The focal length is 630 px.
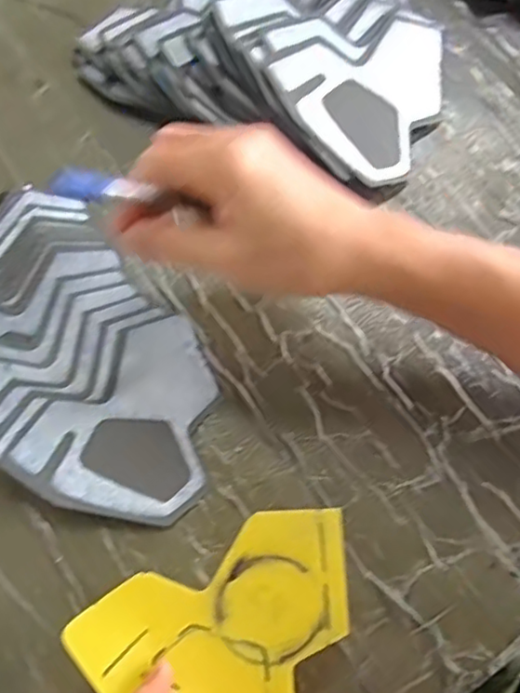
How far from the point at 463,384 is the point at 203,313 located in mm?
157

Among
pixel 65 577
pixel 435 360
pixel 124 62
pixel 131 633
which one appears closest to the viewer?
pixel 131 633

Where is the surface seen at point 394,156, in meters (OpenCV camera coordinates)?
(0.083, -0.117, 0.407)

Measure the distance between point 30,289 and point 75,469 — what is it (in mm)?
105

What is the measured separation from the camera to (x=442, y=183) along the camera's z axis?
0.417 metres

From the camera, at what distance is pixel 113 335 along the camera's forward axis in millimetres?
353

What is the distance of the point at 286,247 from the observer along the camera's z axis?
0.285 metres

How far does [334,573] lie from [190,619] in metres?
0.069

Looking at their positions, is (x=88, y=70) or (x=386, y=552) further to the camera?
(x=88, y=70)

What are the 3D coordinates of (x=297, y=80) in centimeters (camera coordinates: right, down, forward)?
(2.1, -15.6, 38.4)

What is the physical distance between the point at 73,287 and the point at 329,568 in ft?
0.674

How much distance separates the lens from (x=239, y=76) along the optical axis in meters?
0.387

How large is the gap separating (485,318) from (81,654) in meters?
0.236

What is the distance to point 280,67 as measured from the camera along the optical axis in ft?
1.259

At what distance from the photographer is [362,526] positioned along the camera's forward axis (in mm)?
337

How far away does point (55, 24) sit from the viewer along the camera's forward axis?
1.458ft

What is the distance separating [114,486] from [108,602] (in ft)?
0.248

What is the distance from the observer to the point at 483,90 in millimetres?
438

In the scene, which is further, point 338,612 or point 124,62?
point 124,62

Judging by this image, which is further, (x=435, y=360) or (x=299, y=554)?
(x=435, y=360)

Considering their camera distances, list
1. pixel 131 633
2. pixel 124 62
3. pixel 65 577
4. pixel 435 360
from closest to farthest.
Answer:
pixel 131 633, pixel 65 577, pixel 435 360, pixel 124 62

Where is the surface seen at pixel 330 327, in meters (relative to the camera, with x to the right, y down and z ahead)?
(0.042, -0.010, 0.377)

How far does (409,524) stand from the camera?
0.339 meters
